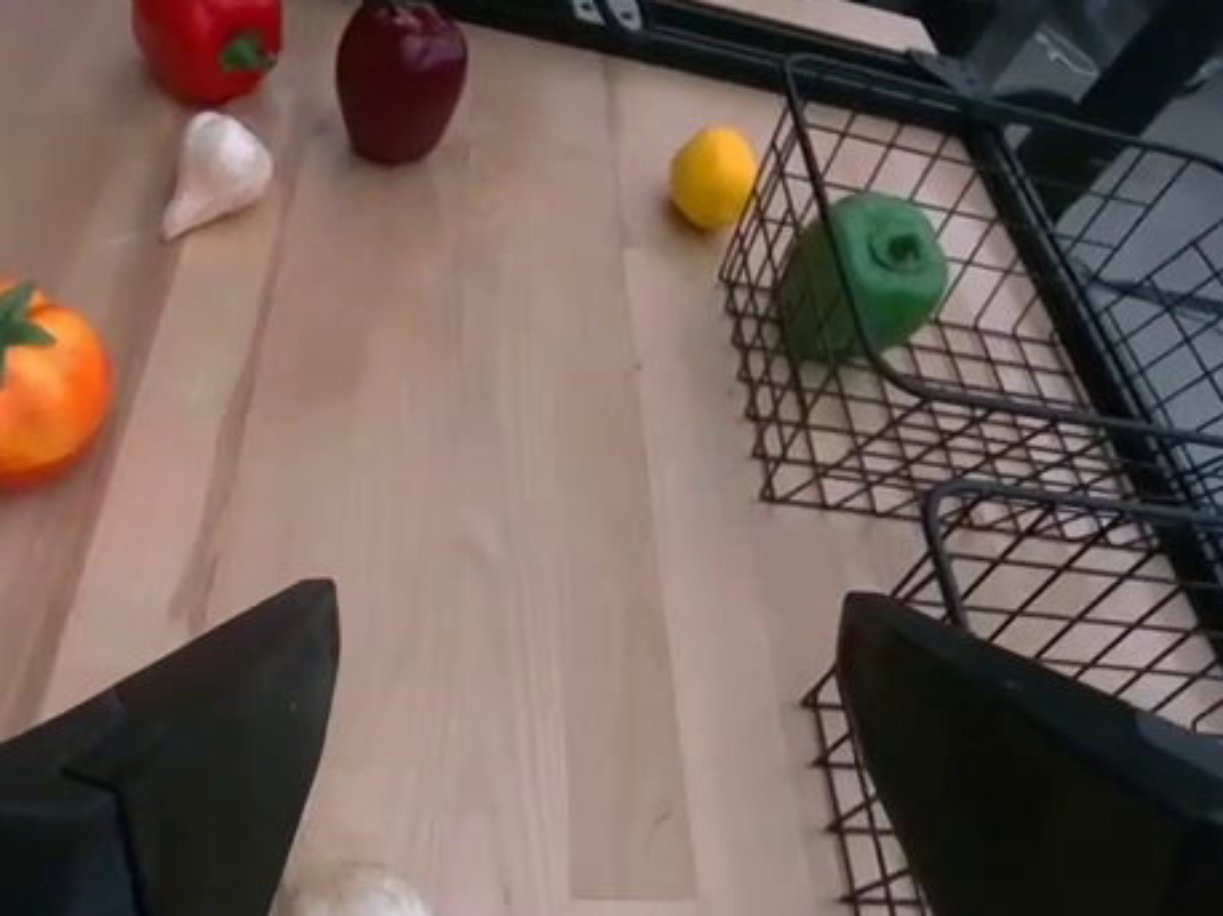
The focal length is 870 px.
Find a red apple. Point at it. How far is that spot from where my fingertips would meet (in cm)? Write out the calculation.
Where the fingertips would meet: pixel (601, 621), depth ≈ 10.9 cm
Red apple: pixel (401, 41), depth ≈ 44.2 cm
Forward = object depth - fingertip depth = 44.2 - 10.9 = 33.3 cm
Right of the fingertips ≈ -7.0 cm
Down from the fingertips ≈ -24.1 cm
Distance = √(forward² + right² + down²) = √(33.3² + (-7.0)² + (-24.1)²) = 41.7 cm
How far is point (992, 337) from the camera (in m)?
0.546
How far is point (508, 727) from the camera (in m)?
0.329
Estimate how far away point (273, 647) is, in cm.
8.3
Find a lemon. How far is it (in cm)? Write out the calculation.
Location: (711, 177)
Opposite edges: (712, 129), (712, 228)
Apparent size = 228 - 129 = 99 px
True size ≈ 5.7 cm
Depth = focal length · true size / apparent size = 870 · 5.7 / 99 = 50.1 cm
